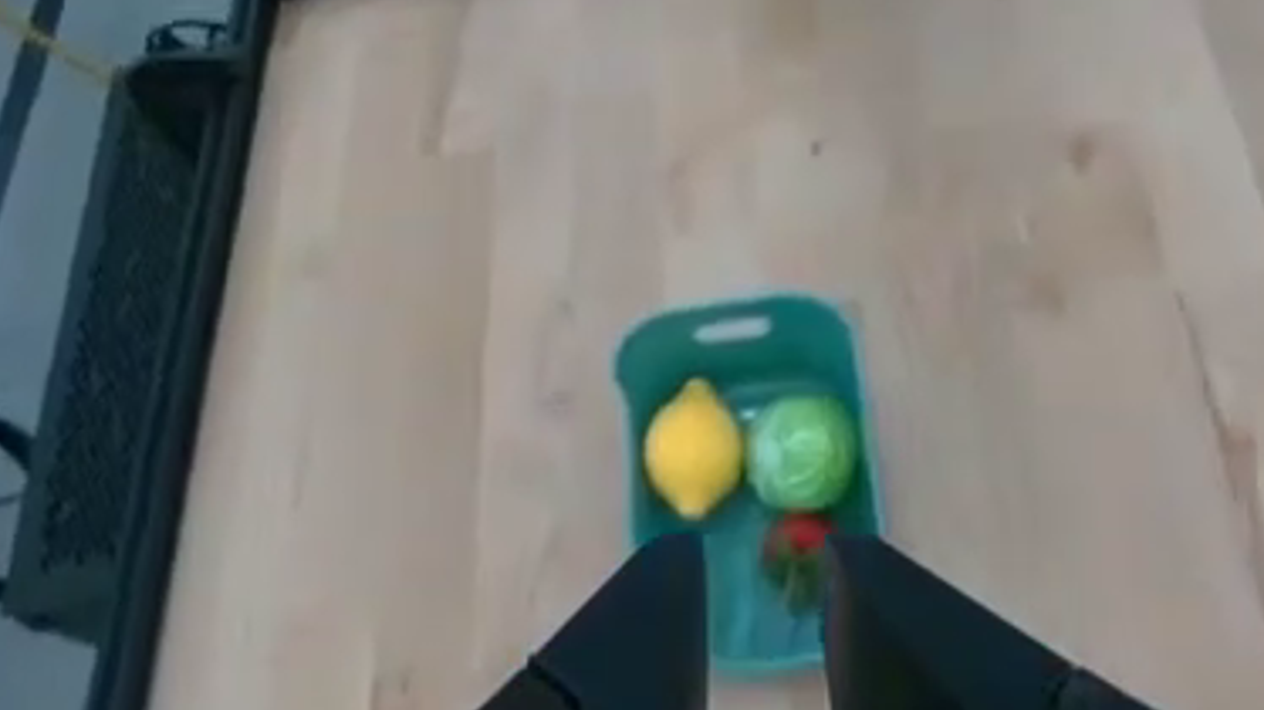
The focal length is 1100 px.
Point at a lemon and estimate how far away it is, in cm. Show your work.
Location: (691, 447)
Edge pixels: (656, 408), (732, 494)
Size in pixels = √((732 - 656)² + (494 - 408)²) = 115 px
Real size ≈ 4.9 cm
Depth = focal length · real size / size in pixels = 1100 · 4.9 / 115 = 46.9 cm
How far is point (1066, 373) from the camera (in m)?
0.48
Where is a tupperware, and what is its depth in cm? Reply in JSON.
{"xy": [738, 339], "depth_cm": 48.0}
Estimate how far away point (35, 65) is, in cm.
203.9
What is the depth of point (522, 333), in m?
0.56
